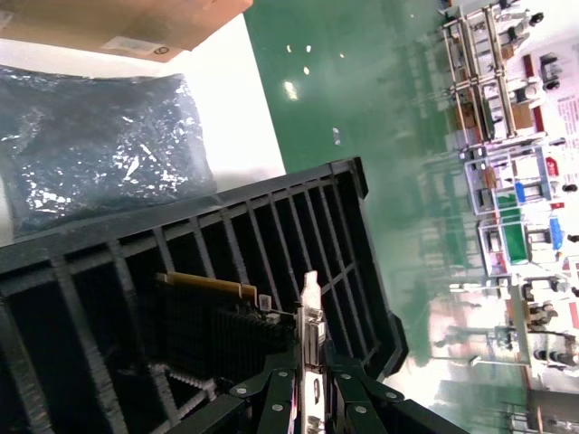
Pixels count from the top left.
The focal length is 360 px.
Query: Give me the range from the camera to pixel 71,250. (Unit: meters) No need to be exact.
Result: 0.23 meters
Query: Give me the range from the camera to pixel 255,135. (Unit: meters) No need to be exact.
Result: 0.61 meters
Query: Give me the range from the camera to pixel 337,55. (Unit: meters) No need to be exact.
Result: 2.66 meters
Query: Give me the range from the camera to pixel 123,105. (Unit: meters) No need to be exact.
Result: 0.41 meters
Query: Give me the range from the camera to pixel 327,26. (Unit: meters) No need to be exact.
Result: 2.60 meters
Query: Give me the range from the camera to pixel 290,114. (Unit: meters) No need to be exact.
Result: 2.04 meters
